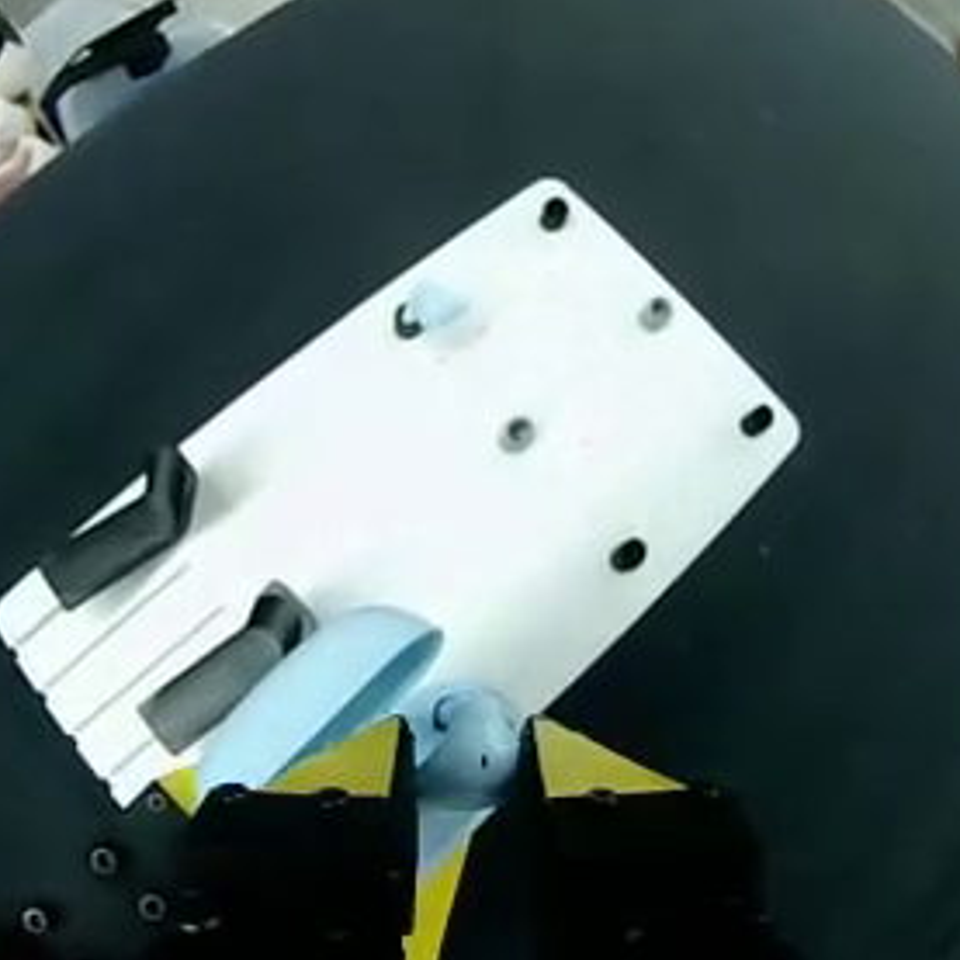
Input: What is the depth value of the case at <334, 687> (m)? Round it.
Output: 0.10 metres
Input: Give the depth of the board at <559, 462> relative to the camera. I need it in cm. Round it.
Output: 27 centimetres
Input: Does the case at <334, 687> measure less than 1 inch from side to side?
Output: Yep
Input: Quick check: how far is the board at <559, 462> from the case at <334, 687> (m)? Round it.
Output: 0.19 metres
